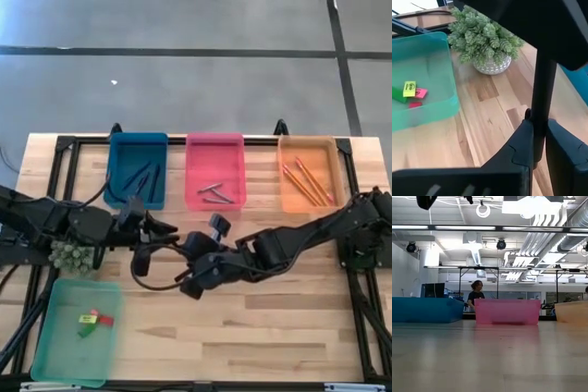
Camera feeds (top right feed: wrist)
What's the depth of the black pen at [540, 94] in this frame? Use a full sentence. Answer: From the viewpoint of this photo, the black pen at [540, 94] is 9.3 centimetres away.
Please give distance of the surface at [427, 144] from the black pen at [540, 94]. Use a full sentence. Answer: The segment joining the surface at [427, 144] and the black pen at [540, 94] has a length of 31.5 centimetres.
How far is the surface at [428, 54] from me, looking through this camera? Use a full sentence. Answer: The surface at [428, 54] has a depth from the camera of 48.1 centimetres.
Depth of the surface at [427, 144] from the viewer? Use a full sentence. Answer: The surface at [427, 144] is at a depth of 36.6 centimetres.
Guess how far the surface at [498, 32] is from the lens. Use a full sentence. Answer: The distance from the camera to the surface at [498, 32] is 35.3 centimetres.
